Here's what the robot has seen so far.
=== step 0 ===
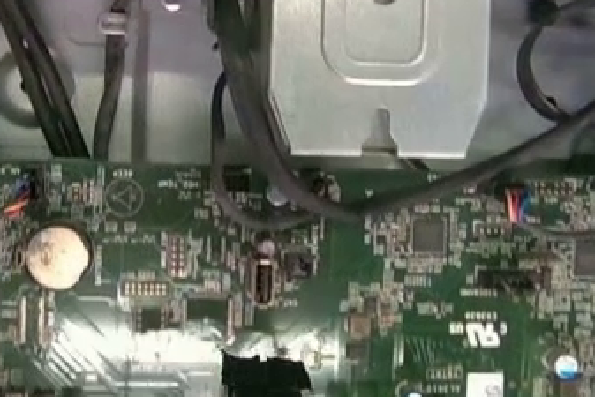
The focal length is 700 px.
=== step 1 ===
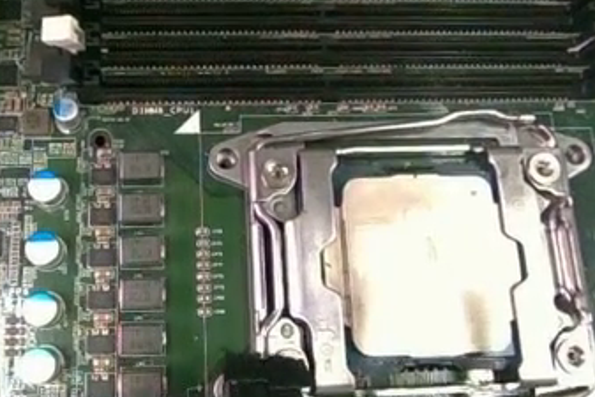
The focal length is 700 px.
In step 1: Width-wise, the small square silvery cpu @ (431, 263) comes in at five centimetres.
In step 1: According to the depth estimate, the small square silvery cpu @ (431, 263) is seventeen centimetres from the camera.
